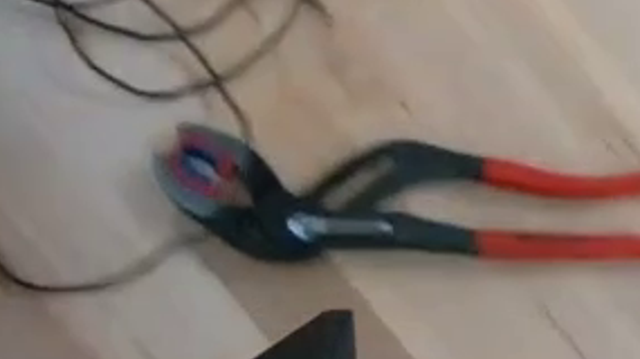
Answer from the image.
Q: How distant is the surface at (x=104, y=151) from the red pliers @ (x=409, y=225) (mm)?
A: 136
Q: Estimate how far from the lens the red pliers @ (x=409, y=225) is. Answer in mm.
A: 324
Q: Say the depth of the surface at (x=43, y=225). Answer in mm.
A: 328
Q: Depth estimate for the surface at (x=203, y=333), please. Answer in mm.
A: 324
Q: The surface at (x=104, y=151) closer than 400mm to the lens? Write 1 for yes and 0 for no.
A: 1
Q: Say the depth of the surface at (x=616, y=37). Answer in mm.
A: 359
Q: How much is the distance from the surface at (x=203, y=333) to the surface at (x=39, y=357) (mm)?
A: 66
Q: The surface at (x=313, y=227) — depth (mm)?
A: 318
